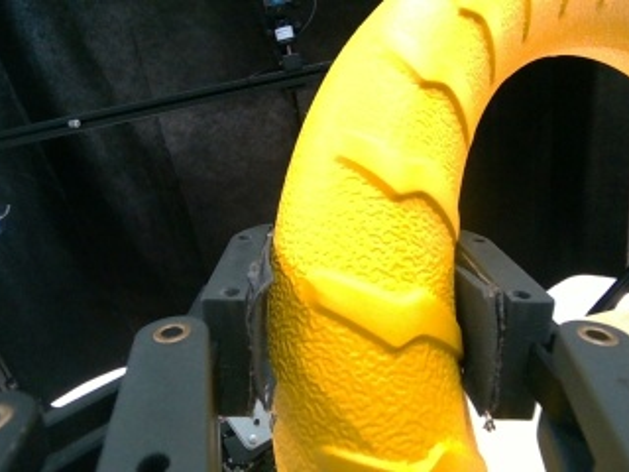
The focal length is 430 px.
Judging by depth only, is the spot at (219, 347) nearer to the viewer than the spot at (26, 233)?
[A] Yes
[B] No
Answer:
A
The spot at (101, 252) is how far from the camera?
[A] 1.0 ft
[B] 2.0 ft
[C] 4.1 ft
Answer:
C
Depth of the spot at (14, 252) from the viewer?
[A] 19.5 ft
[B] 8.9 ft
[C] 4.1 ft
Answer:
C
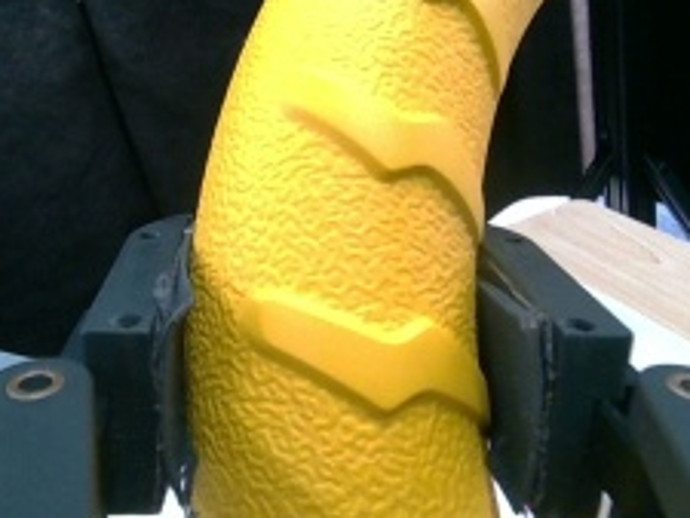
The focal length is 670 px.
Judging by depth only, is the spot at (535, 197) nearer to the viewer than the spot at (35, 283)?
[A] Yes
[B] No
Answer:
B
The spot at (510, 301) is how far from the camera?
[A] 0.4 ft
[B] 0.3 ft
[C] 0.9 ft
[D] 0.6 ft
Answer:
B
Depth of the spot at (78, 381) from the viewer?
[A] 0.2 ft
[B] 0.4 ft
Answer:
A
